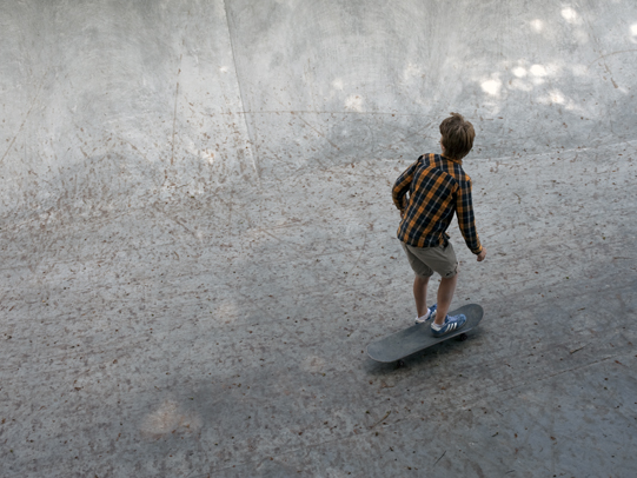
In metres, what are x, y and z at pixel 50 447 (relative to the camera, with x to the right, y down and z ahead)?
(-1.90, 1.48, 3.43)

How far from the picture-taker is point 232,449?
130 inches

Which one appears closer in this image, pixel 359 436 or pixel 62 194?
pixel 359 436

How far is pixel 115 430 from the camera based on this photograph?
3513 millimetres

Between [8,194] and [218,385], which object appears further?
[8,194]

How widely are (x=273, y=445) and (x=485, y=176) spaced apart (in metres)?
4.21

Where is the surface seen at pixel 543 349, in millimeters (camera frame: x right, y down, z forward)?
(1717, 841, 3797)

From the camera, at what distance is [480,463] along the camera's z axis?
304 centimetres

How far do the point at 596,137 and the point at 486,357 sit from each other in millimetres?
4128

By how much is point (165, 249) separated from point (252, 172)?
1627 mm

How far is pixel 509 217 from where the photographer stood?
5.35 m

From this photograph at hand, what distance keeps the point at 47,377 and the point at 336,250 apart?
288 cm

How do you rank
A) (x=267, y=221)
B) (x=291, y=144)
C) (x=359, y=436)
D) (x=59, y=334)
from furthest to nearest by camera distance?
(x=291, y=144) > (x=267, y=221) > (x=59, y=334) > (x=359, y=436)

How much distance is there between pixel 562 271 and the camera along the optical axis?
4.56 m

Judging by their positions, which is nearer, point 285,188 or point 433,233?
point 433,233

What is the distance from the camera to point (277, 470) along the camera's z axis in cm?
315

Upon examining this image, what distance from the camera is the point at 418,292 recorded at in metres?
3.82

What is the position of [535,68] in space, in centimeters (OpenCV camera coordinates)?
(316, -248, 724)

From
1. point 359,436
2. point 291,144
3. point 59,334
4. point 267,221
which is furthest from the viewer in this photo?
point 291,144

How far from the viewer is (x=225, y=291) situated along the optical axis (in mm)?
4783

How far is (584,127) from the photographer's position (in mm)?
6580

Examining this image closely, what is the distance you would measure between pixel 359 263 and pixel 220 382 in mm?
1861

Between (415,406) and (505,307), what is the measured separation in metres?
1.34
